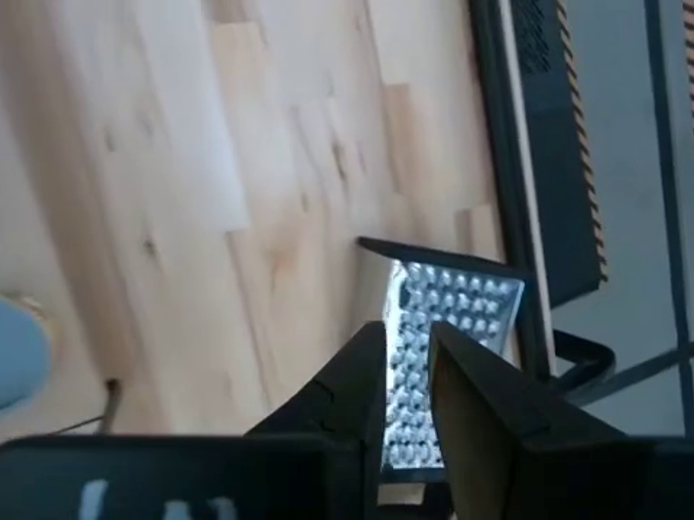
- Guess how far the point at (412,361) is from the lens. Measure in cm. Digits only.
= 35.2
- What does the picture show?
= A dark gripper reaches toward a shiny, bumpy silver panel with black edges on a light wooden surface.
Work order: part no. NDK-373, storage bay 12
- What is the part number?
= NDK-373
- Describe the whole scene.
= A light wooden surface with visible grain fills much of the view, with a blue rounded object at the left edge. Black gripper jaws at the bottom are around a silver, bumpy panel with black edges. On the right, past the dark edge of the surface, there are dark items and a grey area.
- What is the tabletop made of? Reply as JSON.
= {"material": "wood"}
